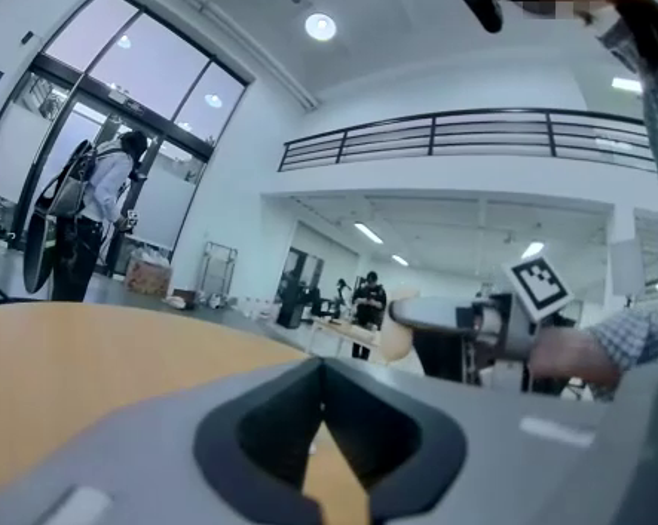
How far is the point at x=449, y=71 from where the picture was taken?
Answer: 2.60m
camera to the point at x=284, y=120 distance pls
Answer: 3.85m
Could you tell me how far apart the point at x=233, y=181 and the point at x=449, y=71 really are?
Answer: 3.93m
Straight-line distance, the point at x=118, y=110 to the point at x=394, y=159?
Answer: 3.82m
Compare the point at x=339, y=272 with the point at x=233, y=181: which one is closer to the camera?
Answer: The point at x=233, y=181
